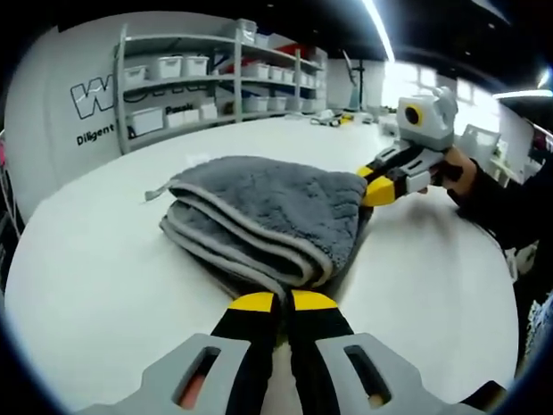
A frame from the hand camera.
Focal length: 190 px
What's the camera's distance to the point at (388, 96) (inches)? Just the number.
171.6
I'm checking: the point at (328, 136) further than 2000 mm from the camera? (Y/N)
N
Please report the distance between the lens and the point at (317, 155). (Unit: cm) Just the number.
48.1
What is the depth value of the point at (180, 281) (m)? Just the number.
0.153
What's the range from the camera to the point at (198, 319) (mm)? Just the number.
122
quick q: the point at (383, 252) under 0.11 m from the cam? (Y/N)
N
